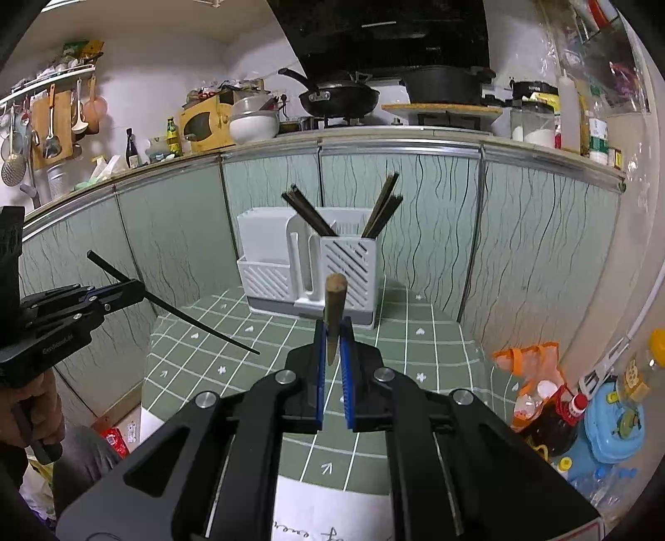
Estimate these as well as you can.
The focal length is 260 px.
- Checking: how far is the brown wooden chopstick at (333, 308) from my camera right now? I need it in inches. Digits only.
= 4.1
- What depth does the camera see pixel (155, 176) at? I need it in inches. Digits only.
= 26.3
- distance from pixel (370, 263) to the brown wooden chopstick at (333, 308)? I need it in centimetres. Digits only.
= 26.8
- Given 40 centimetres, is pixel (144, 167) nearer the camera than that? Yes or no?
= no
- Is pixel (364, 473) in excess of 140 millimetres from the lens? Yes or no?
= yes
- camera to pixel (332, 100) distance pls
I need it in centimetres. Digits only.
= 78.1
